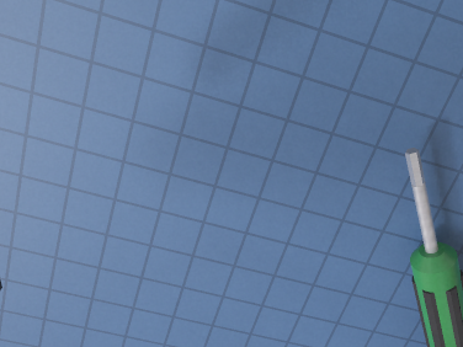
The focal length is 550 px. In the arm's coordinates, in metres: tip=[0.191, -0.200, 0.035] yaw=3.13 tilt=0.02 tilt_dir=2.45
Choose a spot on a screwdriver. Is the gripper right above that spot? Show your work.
Screwdriver: pixel (445, 314)
Going straight down, the gripper lands at: (272, 170)
Error right in the image ≈ 0.049 m
Error up in the image ≈ -0.039 m
Image right, in the arm's axes = (cos(yaw), sin(yaw)) = (cos(3.13), sin(3.13)) = (-1.000, 0.012)
Image up, in the arm's axes = (-sin(yaw), cos(yaw)) = (-0.012, -1.000)
Move = error right × image right + error up × image up = 0.049 × (-1.000, 0.012) + (-0.039) × (-0.012, -1.000) = (-0.049, 0.040) m
Goal = tip + move = (0.191, -0.200) + (-0.049, 0.040) = (0.142, -0.160) m
Distance to move = √((-0.049)² + 0.040²) = 0.063 m
Lined up (within 0.02 m)? 0.063 ≥ 0.02, so no
